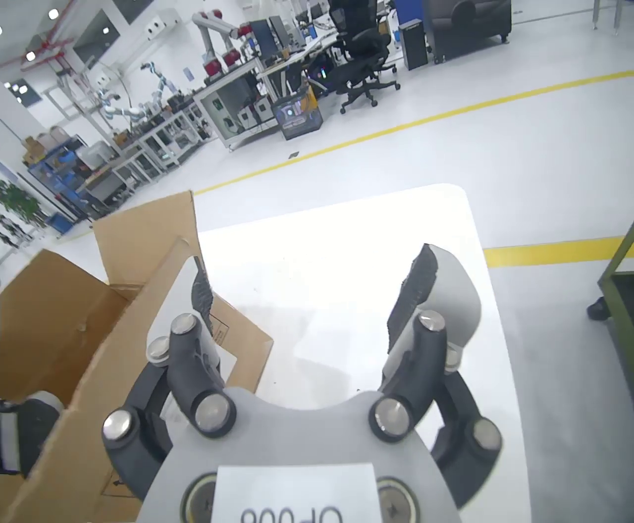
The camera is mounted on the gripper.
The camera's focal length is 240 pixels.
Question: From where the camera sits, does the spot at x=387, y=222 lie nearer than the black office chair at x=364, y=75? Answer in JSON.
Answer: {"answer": true}

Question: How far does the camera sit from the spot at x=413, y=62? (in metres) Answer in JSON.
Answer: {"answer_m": 2.77}

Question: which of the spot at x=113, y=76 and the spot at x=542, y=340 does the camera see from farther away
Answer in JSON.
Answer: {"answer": "spot at x=113, y=76"}

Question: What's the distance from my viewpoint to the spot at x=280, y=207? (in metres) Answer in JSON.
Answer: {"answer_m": 1.88}

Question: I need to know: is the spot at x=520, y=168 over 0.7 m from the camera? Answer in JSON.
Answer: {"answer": true}

